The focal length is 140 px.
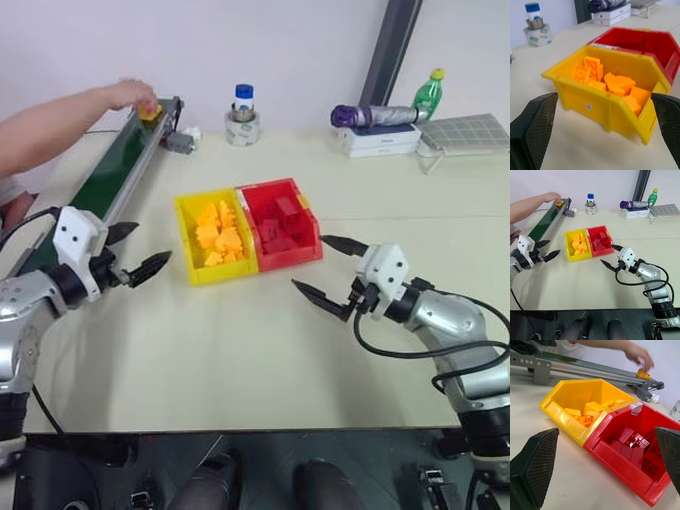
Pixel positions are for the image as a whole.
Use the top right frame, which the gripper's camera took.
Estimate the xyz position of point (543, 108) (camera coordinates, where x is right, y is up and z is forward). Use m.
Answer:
(-0.028, -0.013, 0.076)

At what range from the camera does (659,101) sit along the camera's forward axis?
9.3 centimetres

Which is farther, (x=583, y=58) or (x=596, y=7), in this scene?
(x=596, y=7)

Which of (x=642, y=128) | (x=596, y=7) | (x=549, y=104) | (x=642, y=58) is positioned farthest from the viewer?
(x=596, y=7)

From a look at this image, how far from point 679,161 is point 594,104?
0.422ft

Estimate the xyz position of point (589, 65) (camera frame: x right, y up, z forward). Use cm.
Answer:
(-0.9, 3.6, 26.5)

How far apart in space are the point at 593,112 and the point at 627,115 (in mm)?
68

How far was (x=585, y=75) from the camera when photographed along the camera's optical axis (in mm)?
256

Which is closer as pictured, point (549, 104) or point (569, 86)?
point (549, 104)

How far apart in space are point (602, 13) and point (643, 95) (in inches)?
20.05

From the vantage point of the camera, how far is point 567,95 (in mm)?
221

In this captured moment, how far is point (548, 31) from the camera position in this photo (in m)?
0.524

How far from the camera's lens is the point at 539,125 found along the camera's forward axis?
0.227 ft

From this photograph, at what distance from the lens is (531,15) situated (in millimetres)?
482

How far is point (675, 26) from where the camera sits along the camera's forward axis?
53.5 cm

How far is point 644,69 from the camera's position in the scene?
23.1cm
